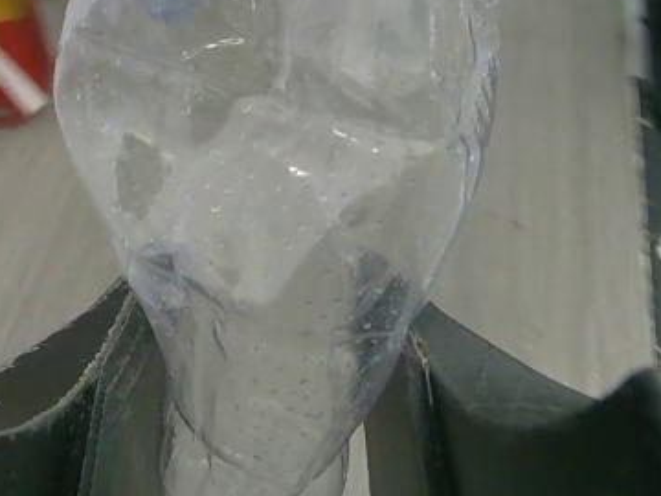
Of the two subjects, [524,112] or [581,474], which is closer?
[581,474]

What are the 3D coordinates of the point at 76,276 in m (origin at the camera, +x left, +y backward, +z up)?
(0.131, -0.366, -0.014)

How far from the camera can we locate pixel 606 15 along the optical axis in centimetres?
49.9

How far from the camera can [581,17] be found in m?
0.496

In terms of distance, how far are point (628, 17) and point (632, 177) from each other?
143 mm

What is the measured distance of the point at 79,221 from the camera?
1.256 ft

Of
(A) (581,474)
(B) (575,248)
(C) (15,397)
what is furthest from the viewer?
(B) (575,248)

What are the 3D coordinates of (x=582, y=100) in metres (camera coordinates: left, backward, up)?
(-0.158, -0.456, 0.093)

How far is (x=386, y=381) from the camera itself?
9.9 centimetres

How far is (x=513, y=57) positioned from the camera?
1.545ft

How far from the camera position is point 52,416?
0.064 metres

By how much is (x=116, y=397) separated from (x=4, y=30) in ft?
1.108

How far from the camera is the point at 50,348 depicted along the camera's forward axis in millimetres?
92

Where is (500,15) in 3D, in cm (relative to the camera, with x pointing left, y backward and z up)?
(-11.7, -49.0, 16.0)

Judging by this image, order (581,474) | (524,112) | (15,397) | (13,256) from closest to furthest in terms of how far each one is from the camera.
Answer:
(581,474), (15,397), (13,256), (524,112)

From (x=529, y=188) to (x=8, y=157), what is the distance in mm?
300

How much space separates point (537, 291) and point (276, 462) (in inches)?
12.18

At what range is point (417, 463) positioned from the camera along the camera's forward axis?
80 mm

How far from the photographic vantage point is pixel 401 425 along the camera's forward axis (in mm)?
89

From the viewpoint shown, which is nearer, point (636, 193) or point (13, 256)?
point (13, 256)

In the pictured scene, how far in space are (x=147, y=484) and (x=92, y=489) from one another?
0.104 ft

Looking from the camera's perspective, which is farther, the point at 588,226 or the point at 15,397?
the point at 588,226
